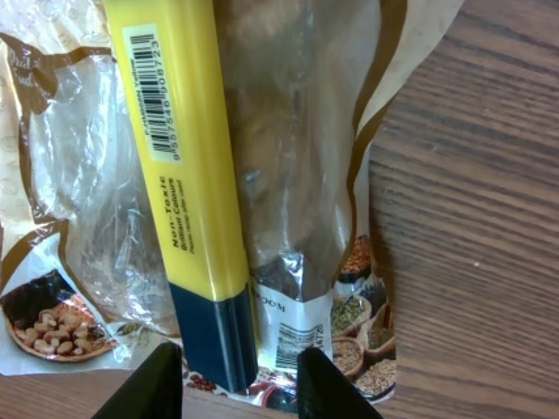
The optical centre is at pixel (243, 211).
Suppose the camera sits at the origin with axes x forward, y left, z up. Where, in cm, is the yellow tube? (8.3, 1.7, 4.0)
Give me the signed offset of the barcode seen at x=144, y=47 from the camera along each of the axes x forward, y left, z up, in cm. (8.9, 2.1, 3.4)
